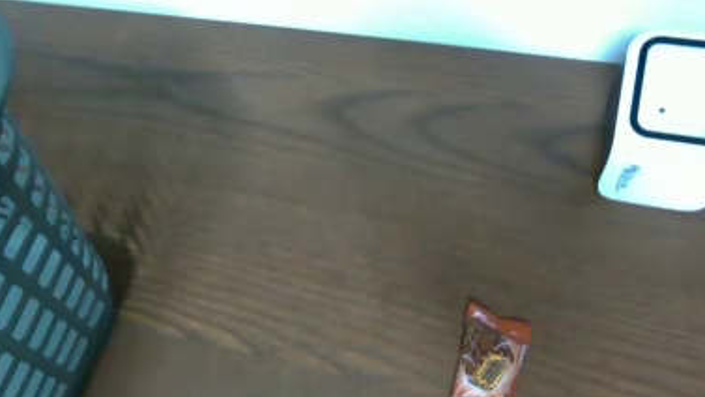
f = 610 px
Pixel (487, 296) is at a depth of fifty centimetres.
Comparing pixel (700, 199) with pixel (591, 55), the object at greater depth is pixel (591, 55).
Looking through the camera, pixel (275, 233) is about fifty-four centimetres away.
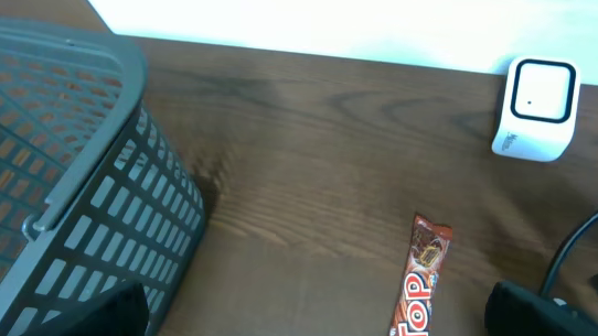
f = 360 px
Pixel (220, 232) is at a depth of fifty-two centimetres.
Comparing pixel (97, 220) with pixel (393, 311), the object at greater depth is pixel (393, 311).
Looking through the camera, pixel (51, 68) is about thirty-eight centimetres away.
